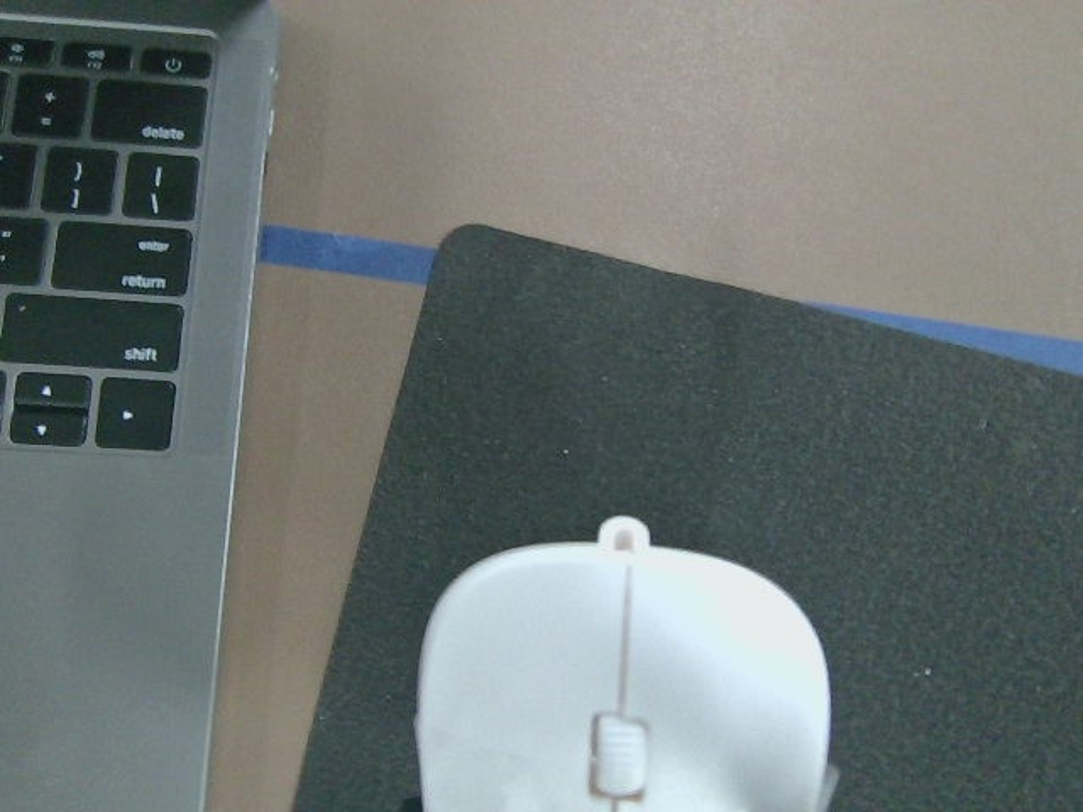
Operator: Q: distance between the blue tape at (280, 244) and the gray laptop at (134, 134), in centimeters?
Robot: 4
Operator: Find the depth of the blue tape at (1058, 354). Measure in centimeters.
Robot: 22
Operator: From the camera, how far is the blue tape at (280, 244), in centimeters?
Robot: 20
